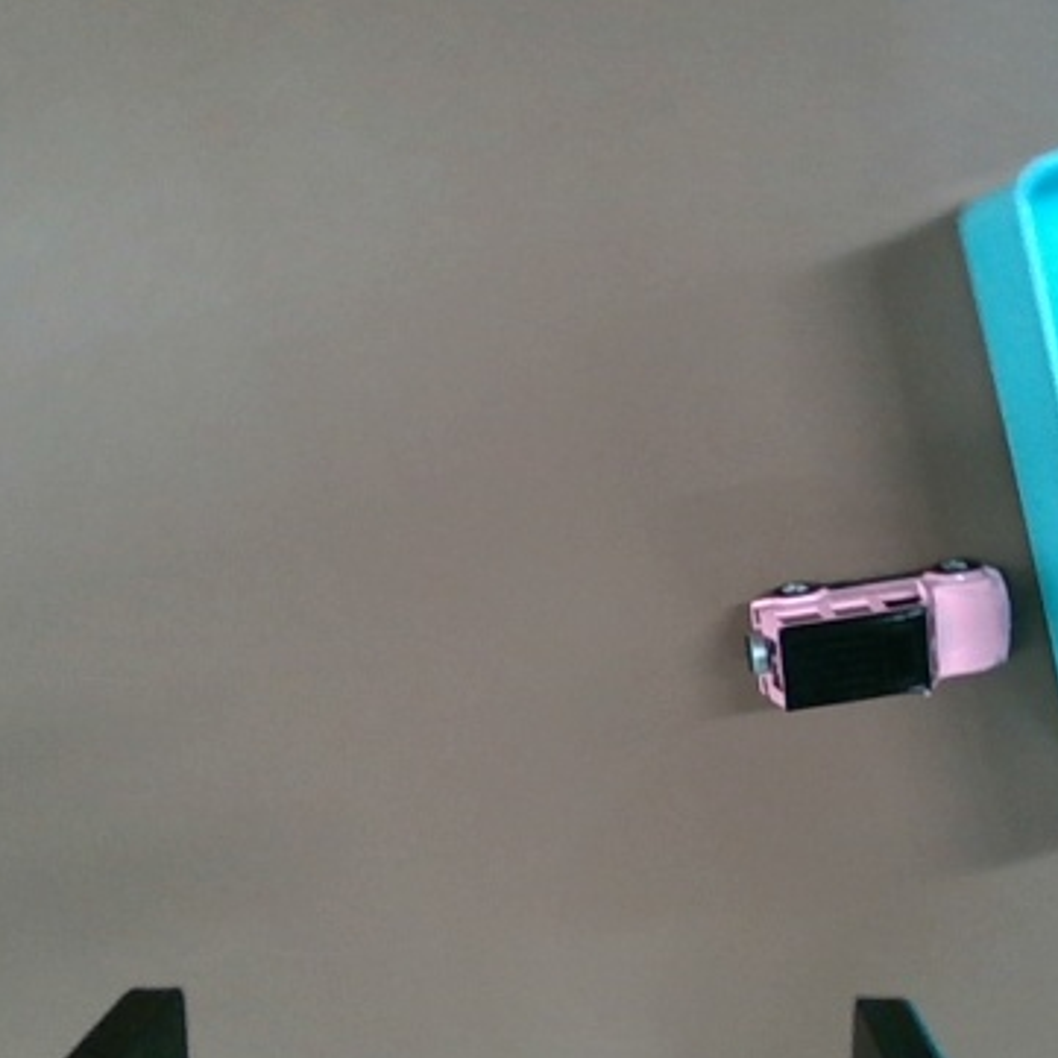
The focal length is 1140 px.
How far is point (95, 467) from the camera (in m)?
0.550
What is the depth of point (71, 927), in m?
0.615
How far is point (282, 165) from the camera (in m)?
0.516
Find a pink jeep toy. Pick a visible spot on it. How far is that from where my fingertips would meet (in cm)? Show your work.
Where the fingertips would meet: pixel (530, 1018), depth: about 16.4 cm
Pink jeep toy: pixel (827, 643), depth: about 54.0 cm
Forward = object depth - fingertip depth = 54.0 - 16.4 = 37.6 cm
Right of the fingertips: about 11.7 cm
Down from the fingertips: about -4.2 cm
Straight-line distance = sqrt(forward^2 + right^2 + down^2) = sqrt(37.6^2 + 11.7^2 + (-4.2)^2) = 39.6 cm
